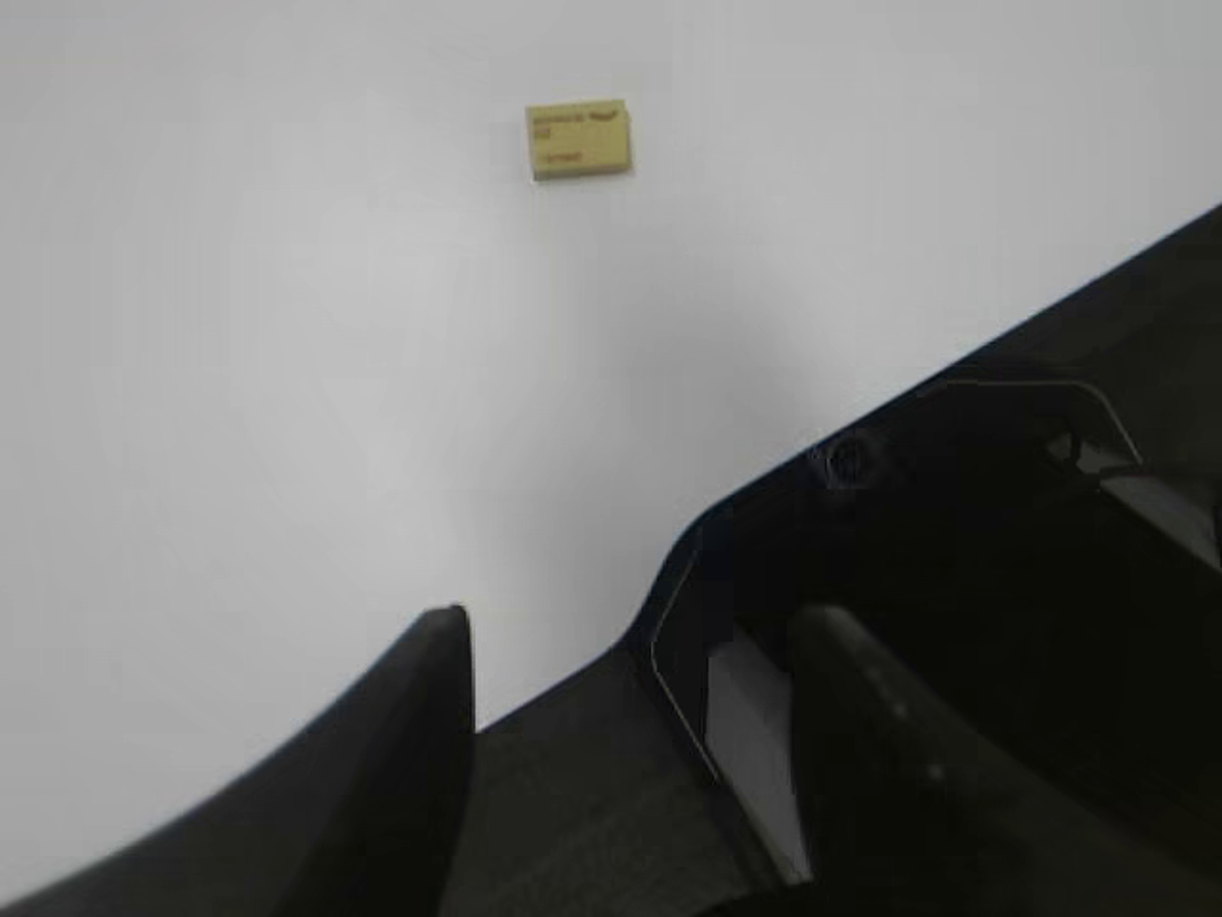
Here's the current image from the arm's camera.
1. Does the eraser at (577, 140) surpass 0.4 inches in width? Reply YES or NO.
YES
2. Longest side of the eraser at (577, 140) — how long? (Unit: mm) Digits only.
33
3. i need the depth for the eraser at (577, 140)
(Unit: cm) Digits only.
30.0
